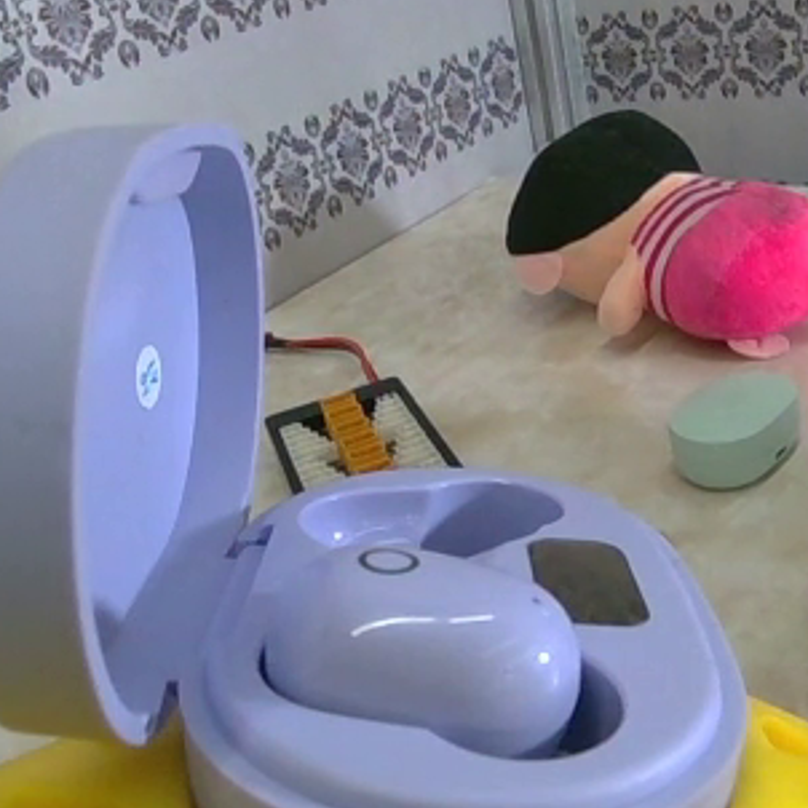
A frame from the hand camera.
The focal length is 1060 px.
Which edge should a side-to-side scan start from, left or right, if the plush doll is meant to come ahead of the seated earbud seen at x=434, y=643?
right
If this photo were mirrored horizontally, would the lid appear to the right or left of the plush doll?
right
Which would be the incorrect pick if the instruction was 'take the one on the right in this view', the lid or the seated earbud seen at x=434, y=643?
the lid
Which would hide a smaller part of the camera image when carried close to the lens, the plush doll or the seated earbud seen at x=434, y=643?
the seated earbud
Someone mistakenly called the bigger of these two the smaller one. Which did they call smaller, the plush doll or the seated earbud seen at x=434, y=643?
the plush doll
